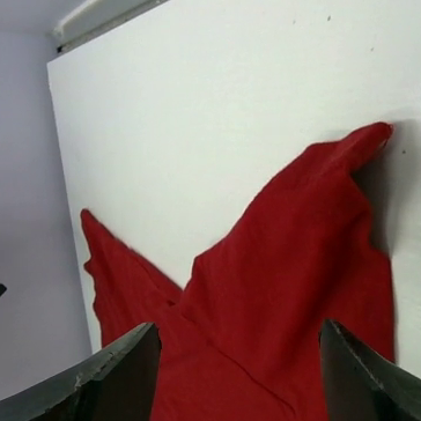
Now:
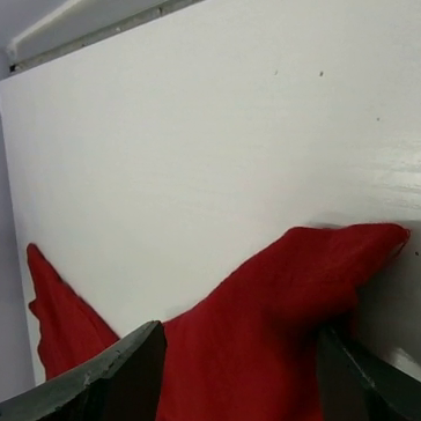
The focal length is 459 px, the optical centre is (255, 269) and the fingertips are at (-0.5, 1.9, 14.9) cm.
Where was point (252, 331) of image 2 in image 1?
[280, 229]
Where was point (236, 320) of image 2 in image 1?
[267, 224]
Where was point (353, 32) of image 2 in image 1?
out of view
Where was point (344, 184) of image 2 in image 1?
[348, 105]
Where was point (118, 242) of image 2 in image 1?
[164, 190]
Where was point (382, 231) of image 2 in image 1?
[374, 131]
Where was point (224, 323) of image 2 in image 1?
[258, 232]
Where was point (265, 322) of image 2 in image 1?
[289, 218]
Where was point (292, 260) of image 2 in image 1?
[309, 167]
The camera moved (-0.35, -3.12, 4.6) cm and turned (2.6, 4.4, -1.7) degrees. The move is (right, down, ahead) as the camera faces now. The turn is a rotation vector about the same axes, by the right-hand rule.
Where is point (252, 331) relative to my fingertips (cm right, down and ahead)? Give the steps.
Same point in image 1: (280, 229)
Lens distortion: small
With the camera's turn undone = (280, 229) rotated by (-2.6, -4.4, 1.7) degrees = (246, 250)
Shift in y = 250 - 331 = -81 px
Pixels from centre = 250 - 269 = -19 px
Depth = (focal length · move down - pixels from centre · move ahead) / shift = (459 · (-3.12) - (-19) · 4.6) / (-81) = (-1432.08 - (-87.4)) / (-81) = -1344.68 / (-81) = 16.6 cm
Right of the camera = (x - centre x) · depth / focal length = (252 - 255) · 16.6 / 459 = -0.1 cm
Down from the camera = (y - centre y) · depth / focal length = (331 - 269) · 16.6 / 459 = 2.2 cm
Offset = (right, down, depth) - fingertips = (-0.1, 2.2, 16.6) - (-0.5, 1.9, 14.9) = (0.4, 0.3, 1.7) cm
Would closing now pinch that exact spot? maybe
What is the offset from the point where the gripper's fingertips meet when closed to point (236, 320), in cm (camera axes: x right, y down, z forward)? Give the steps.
Same point in image 1: (267, 224)
Lens distortion: small
With the camera's turn undone = (267, 224) rotated by (-2.6, -4.4, 1.7) degrees = (233, 245)
Shift in y = 245 - 320 = -75 px
Pixels from centre = 245 - 269 = -24 px
Depth = (focal length · move down - pixels from centre · move ahead) / shift = (459 · (-3.12) - (-24) · 4.6) / (-75) = (-1432.08 - (-110.4)) / (-75) = -1321.68 / (-75) = 17.6 cm
Right of the camera = (x - centre x) · depth / focal length = (236 - 255) · 17.6 / 459 = -0.7 cm
Down from the camera = (y - centre y) · depth / focal length = (320 - 269) · 17.6 / 459 = 2.0 cm
Offset = (right, down, depth) - fingertips = (-0.7, 2.0, 17.6) - (-0.5, 1.9, 14.9) = (-0.2, 0.1, 2.7) cm
Would closing now pinch that exact spot? no
